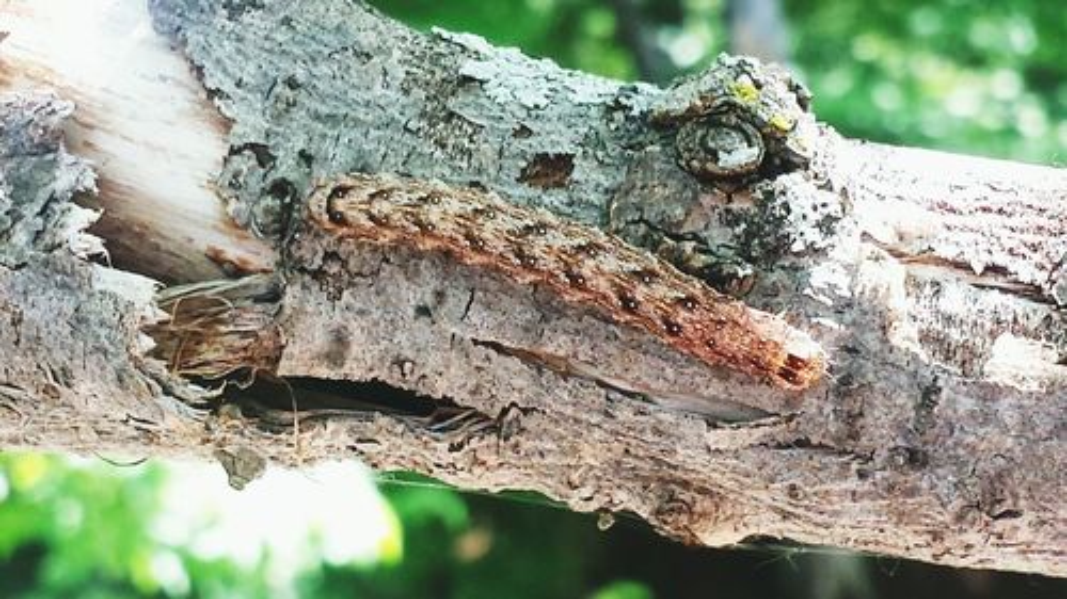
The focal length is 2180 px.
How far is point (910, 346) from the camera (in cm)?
16.9
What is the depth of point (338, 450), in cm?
17.9
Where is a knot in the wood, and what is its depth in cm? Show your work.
Pixel: (737, 120)
Endpoints: (649, 114), (814, 124)
Apparent size = sqrt((814 - 649)^2 + (124 - 114)^2) = 165 px
Actual size ≈ 1.3 cm
Distance = focal length * actual size / apparent size = 2180 * 1.3 / 165 = 17.2 cm
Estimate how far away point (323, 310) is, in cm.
17.2
